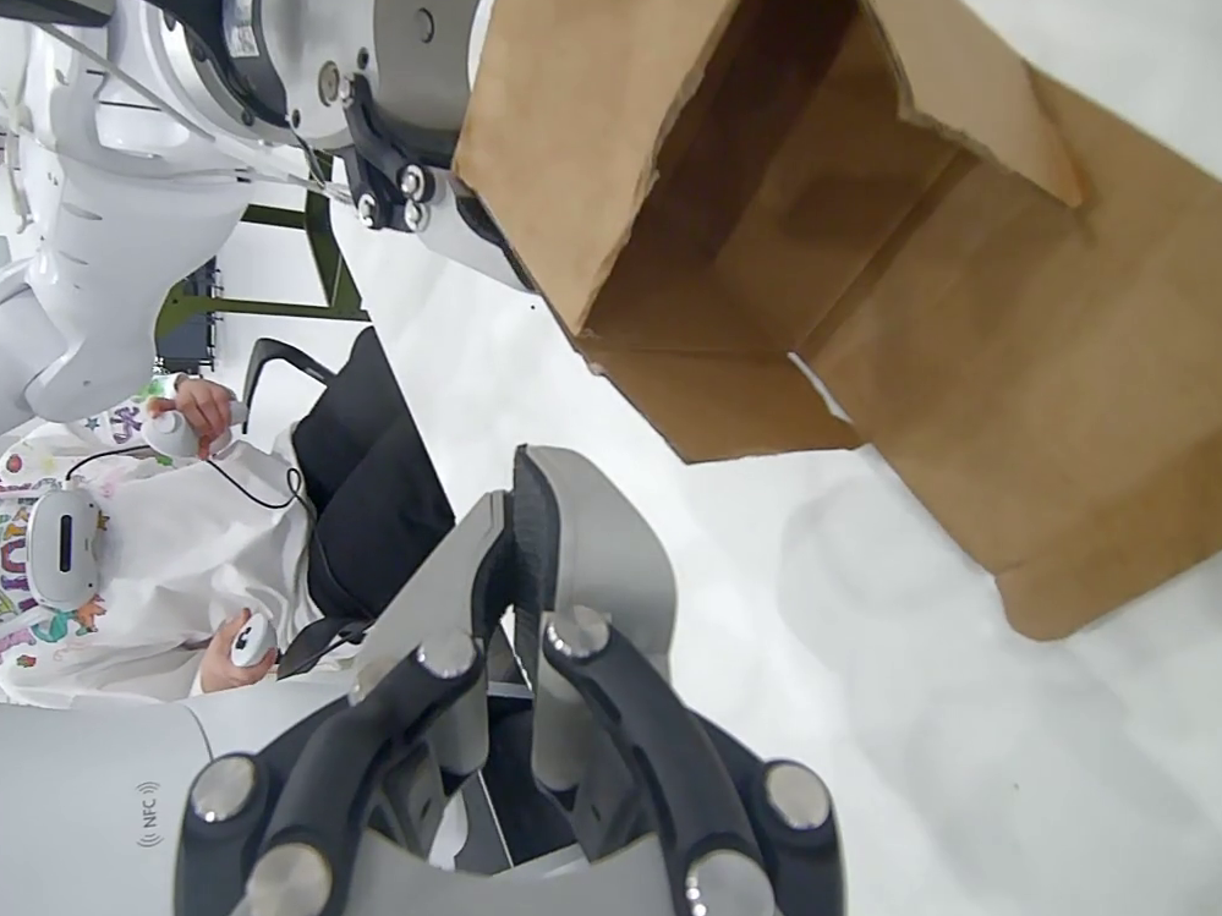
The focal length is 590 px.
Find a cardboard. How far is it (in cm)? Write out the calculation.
Position in the image: (1037, 389)
Opposite edges: (725, 458), (1020, 60)
Size in pixels = sqrt((1020 - 725)^2 + (458 - 60)^2) = 495 px
Real size ≈ 9.8 cm
Depth = focal length * real size / size in pixels = 590 * 9.8 / 495 = 11.7 cm
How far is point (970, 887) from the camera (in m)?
0.14
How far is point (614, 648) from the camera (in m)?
0.08
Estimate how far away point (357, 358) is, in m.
0.82
